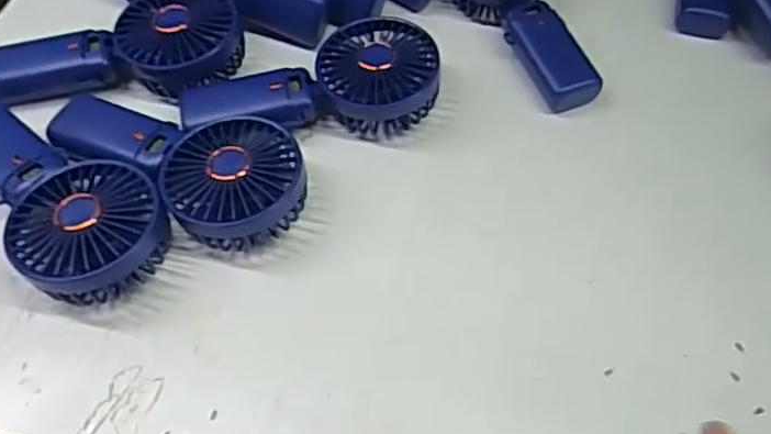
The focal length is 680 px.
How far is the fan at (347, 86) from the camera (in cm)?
48.8
